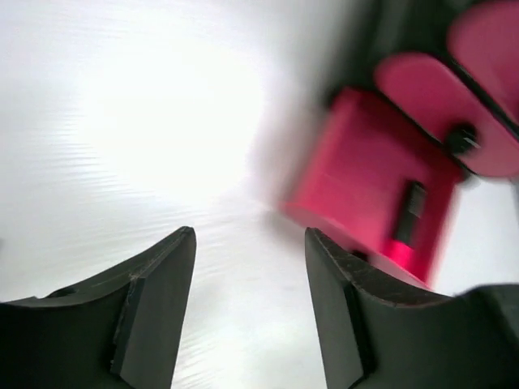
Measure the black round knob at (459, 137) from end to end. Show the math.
True size ≈ 2.5 cm
Edge pixels: (456, 125), (465, 153)
Apparent size = √((465 - 456)² + (153 - 125)²) = 29 px
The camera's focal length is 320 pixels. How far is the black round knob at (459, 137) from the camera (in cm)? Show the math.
Depth = focal length × true size / apparent size = 320 × 2.5 / 29 = 27.6 cm
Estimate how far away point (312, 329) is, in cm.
27.9
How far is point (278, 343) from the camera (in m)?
0.261
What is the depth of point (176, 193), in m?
0.236
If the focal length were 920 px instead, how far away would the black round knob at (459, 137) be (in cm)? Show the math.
Depth = focal length × true size / apparent size = 920 × 2.5 / 29 = 79.3 cm
